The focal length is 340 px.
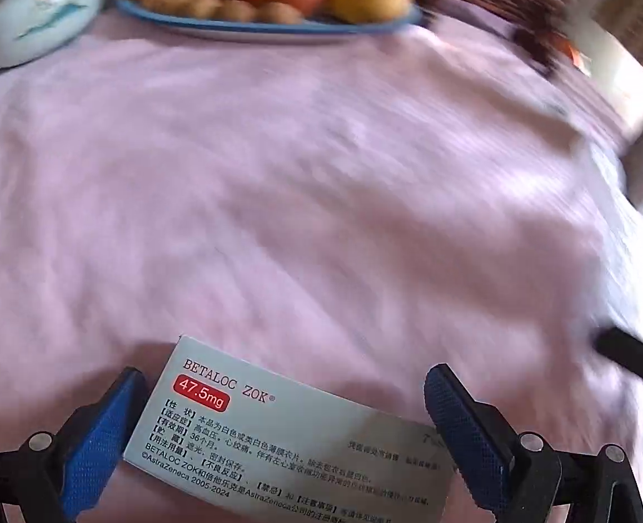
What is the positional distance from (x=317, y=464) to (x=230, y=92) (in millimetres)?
190

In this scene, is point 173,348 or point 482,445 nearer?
point 482,445

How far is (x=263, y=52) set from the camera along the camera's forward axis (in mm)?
208

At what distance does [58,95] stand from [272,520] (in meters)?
0.259

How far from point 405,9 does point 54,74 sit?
12.48 inches

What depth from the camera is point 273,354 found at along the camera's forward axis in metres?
0.114

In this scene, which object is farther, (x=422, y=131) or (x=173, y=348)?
(x=422, y=131)

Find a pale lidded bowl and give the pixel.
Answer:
(35, 11)

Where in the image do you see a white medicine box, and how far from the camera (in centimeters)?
(285,452), 8.9 centimeters

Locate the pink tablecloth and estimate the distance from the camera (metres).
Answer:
[258, 195], 0.145 metres

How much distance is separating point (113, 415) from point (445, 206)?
0.165 meters

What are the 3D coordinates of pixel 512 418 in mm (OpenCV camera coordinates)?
(84, 65, 119)

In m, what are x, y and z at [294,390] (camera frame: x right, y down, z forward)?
(-0.008, 0.039, 0.098)

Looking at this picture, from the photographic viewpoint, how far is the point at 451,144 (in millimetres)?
192

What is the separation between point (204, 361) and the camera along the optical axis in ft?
0.317

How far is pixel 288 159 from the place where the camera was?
15.9 centimetres

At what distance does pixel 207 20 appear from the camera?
0.195 metres

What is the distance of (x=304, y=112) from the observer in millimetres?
179

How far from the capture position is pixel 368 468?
9.1cm

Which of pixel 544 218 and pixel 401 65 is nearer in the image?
pixel 544 218
